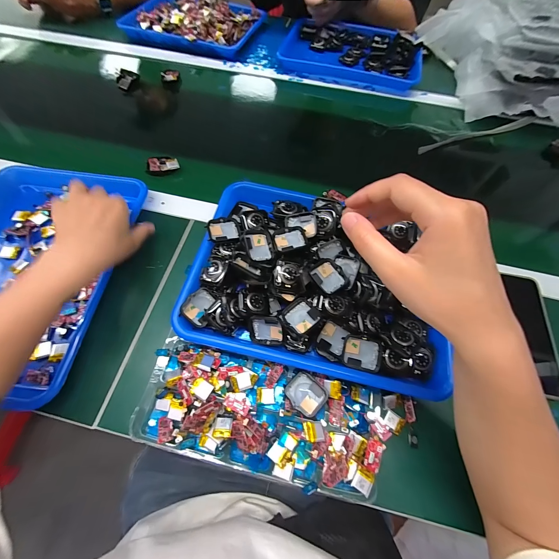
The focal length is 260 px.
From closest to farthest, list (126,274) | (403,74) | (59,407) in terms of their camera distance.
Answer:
(59,407)
(126,274)
(403,74)

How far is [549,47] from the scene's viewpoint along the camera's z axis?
49.2cm

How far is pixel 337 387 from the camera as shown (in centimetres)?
29.8

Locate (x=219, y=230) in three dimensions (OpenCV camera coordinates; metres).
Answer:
(-0.082, -0.067, 0.359)

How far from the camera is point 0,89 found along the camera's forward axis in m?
1.008

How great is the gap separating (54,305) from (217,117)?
5.099 feet

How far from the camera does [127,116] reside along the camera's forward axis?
4.556ft

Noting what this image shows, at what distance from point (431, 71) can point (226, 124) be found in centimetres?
111.6

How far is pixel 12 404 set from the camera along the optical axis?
0.862 ft

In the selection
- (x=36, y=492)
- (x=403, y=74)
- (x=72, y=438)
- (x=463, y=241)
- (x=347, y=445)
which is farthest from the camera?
(x=72, y=438)

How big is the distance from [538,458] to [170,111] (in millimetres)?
1650

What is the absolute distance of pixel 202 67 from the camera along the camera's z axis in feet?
2.113

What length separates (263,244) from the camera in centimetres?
34.2

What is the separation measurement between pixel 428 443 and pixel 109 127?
71.21 inches

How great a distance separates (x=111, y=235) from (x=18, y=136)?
55.70 inches

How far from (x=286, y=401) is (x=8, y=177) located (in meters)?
0.551

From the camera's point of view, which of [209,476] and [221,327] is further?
[209,476]

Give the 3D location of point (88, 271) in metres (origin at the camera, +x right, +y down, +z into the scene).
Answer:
(-0.200, -0.008, 0.275)

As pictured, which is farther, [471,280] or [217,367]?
[217,367]

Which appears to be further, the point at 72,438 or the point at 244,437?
the point at 72,438

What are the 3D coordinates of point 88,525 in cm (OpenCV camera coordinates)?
(-71.3, 92.1, 99.3)

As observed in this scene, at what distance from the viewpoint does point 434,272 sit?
0.528ft

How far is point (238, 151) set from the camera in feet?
5.232
